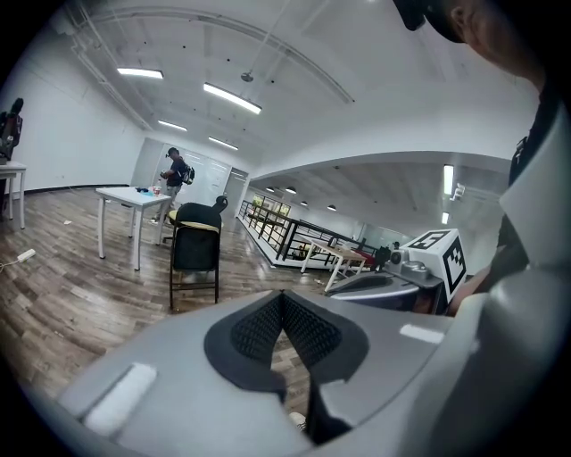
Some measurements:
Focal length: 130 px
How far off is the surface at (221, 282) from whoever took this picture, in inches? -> Roughly 60.6 inches.
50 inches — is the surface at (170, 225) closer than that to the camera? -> No
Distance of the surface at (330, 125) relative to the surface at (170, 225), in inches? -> Roughly 157.1 inches in a straight line.
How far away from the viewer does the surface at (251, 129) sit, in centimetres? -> 444.9 centimetres.
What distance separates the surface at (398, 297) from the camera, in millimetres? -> The surface at (398, 297) sits about 101 millimetres away.
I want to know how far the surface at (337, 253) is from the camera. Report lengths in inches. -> I'd say 86.9 inches.
